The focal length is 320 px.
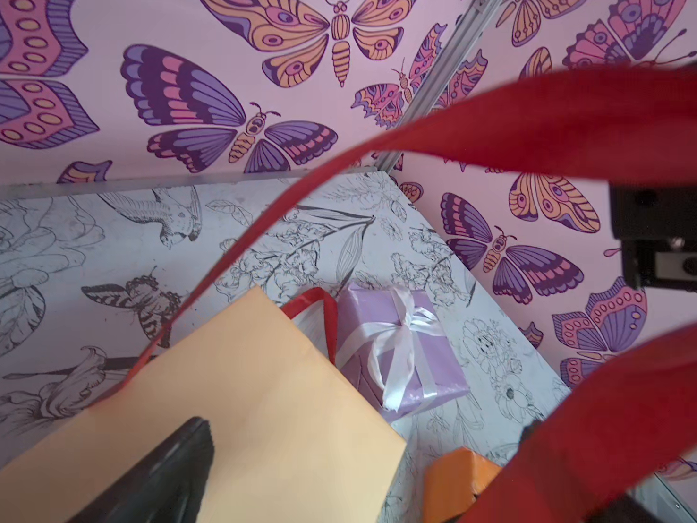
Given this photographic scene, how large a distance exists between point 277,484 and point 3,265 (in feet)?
1.061

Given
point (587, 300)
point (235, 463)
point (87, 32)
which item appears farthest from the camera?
point (587, 300)

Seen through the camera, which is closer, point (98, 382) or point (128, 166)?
point (98, 382)

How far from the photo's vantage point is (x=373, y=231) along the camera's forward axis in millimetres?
613

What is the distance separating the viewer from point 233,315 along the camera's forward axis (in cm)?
22.6

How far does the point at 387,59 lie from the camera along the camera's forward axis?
1.903 feet

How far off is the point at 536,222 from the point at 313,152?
1.529 feet

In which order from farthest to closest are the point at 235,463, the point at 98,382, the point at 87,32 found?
the point at 87,32 → the point at 98,382 → the point at 235,463

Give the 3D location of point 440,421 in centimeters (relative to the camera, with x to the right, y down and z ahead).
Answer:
(12.4, 20.0, 42.0)

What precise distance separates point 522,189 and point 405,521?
56.7cm

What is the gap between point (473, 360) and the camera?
522 mm

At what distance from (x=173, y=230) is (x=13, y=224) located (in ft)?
0.447

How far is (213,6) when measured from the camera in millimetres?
365

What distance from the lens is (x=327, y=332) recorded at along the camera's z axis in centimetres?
39.7

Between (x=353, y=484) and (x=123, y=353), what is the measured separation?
242mm

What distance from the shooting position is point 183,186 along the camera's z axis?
0.482 m

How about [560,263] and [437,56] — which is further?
[437,56]

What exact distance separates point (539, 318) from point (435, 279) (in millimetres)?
253

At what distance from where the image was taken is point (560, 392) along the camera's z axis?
580mm

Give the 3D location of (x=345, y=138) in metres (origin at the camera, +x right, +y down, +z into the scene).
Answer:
(-0.004, -0.242, 0.665)

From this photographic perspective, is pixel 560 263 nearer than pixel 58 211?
No

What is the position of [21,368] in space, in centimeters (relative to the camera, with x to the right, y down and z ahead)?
(-26.0, 8.0, 27.1)

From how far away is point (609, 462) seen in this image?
0.224 ft
